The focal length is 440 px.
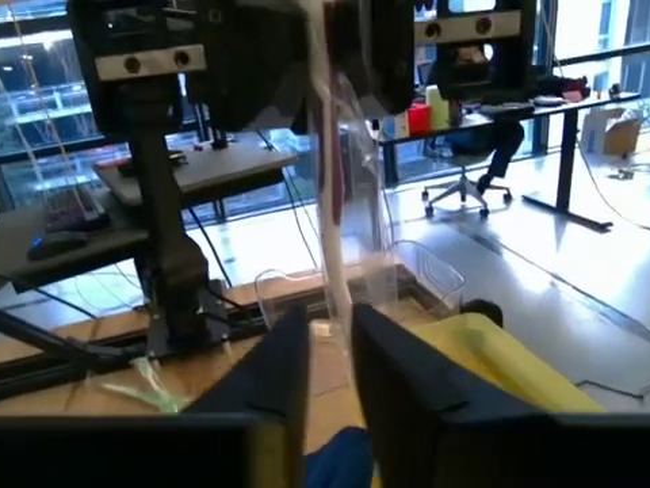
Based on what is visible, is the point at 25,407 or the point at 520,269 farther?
the point at 520,269

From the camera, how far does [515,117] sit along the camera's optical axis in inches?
99.65

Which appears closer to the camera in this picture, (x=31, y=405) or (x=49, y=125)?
(x=31, y=405)

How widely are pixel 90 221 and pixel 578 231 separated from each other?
2929mm

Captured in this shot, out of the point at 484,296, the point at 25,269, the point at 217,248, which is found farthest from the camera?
the point at 217,248

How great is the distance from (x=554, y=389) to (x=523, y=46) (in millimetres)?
383

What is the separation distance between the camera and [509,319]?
84.57 inches

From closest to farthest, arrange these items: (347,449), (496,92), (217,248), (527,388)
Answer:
1. (496,92)
2. (347,449)
3. (527,388)
4. (217,248)

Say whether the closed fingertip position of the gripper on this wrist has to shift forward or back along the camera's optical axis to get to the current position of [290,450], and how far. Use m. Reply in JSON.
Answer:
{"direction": "back", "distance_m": 0.050}

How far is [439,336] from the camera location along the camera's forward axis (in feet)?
1.821

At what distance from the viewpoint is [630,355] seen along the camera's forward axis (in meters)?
1.832

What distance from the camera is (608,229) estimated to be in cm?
290.1

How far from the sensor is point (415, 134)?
232.3 centimetres

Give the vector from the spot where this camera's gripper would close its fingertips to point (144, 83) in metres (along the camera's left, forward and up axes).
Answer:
(0.078, 0.066, 0.085)

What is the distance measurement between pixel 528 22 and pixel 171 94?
0.148m

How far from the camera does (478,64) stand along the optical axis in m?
0.195

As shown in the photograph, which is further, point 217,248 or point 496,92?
point 217,248

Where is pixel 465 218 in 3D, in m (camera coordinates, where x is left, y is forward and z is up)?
(-1.040, 3.353, 0.187)

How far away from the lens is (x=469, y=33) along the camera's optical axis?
17.9cm

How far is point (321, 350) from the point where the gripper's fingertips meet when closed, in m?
0.527

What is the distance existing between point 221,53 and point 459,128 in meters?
2.431

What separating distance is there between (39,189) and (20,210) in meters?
2.387

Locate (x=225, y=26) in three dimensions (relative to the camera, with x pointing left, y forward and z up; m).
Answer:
(0.036, 0.154, 0.078)

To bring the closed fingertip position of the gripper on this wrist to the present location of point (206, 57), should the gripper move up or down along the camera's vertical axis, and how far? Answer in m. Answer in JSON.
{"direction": "up", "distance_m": 0.089}

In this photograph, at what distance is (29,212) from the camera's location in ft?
4.018

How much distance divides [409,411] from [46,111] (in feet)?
12.345

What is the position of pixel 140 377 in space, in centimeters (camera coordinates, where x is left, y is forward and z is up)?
(26.0, 59.7, -18.8)
